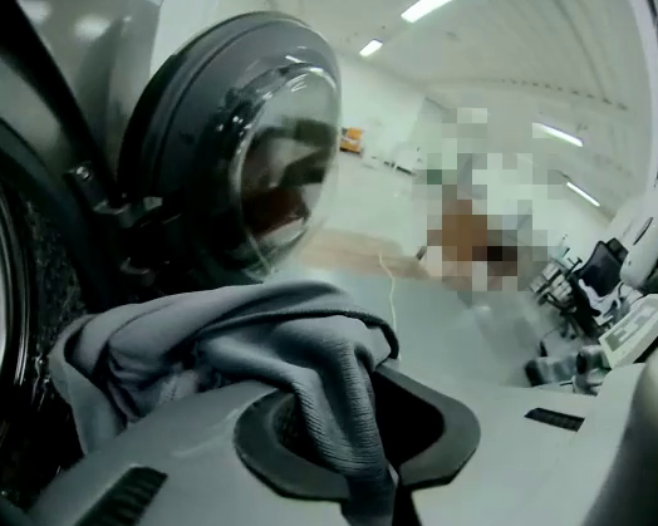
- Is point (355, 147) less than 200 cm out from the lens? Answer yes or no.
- no
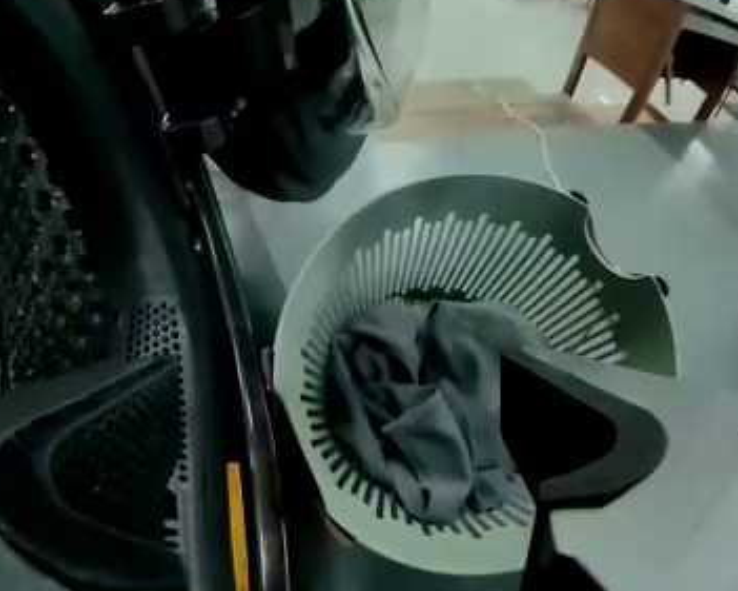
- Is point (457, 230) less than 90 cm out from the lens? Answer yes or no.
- yes
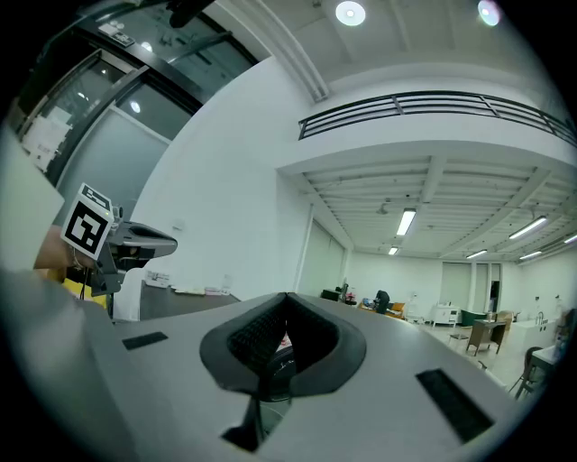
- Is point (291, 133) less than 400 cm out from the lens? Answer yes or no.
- yes
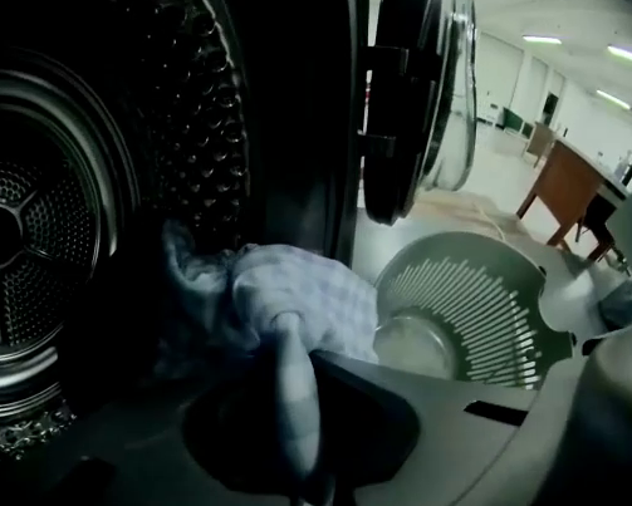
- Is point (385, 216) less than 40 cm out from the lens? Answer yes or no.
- yes
